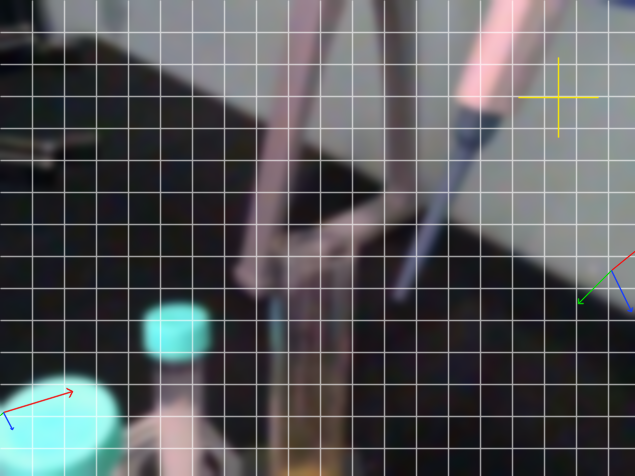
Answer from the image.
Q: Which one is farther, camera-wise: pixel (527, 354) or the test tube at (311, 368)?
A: pixel (527, 354)
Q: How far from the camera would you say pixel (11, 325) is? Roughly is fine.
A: 0.35 meters
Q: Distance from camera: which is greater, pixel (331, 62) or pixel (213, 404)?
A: pixel (331, 62)
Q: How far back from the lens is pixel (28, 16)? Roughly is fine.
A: 0.87 meters
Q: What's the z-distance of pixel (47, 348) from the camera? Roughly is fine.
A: 0.34 meters
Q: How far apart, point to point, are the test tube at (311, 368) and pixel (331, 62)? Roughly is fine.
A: 0.44 meters
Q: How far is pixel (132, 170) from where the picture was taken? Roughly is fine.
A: 0.51 meters
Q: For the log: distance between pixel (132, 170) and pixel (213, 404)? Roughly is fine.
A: 0.27 meters
